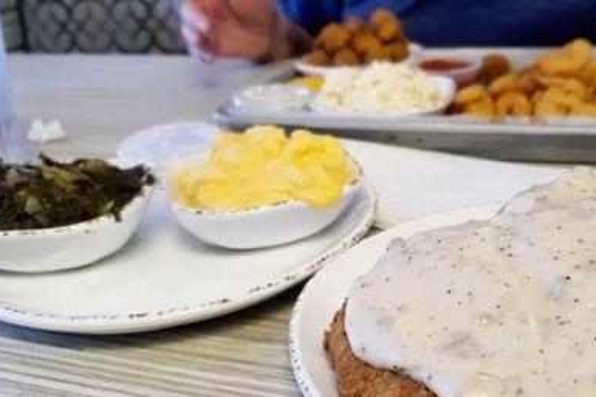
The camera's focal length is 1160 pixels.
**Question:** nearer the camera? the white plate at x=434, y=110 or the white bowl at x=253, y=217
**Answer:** The white bowl.

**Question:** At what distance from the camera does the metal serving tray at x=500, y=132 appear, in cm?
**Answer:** ~74.3 cm.

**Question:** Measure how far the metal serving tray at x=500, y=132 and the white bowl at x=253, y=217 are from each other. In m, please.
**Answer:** ~0.203 m.

